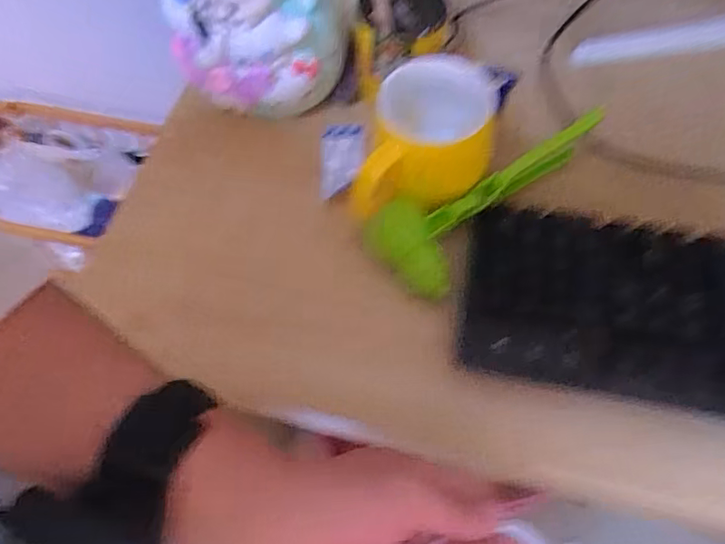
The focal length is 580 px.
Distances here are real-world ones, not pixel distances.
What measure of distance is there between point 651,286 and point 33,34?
110.8cm

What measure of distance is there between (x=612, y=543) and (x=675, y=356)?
0.785m

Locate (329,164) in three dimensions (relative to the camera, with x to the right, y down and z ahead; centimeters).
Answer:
(-2.7, -8.8, 47.3)

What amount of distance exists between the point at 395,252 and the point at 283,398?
12.9cm

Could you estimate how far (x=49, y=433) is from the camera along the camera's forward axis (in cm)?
28.4

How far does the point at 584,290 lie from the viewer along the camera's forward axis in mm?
376

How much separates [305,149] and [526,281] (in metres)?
0.219

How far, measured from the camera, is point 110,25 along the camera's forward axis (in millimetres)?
973

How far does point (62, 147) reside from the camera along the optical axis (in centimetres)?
122.0

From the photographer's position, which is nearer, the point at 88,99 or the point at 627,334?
the point at 627,334

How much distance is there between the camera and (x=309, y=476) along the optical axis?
0.876ft

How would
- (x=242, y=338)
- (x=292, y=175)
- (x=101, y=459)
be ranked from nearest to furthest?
(x=101, y=459) < (x=242, y=338) < (x=292, y=175)

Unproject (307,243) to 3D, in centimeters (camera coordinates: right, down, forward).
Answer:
(-4.2, -2.2, 43.7)

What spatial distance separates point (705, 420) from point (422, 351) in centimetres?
18.0

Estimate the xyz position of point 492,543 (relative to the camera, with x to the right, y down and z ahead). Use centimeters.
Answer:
(6.3, 13.2, 28.1)

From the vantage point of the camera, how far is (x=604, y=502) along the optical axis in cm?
35.8

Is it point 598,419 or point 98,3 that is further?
point 98,3

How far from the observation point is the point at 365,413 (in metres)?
0.393

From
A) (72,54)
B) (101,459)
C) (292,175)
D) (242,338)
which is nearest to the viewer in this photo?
(101,459)

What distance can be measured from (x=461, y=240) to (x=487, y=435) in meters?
0.138

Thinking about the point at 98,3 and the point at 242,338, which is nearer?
the point at 242,338

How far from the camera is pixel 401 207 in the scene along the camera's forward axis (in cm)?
41.3

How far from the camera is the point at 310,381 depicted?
0.397m
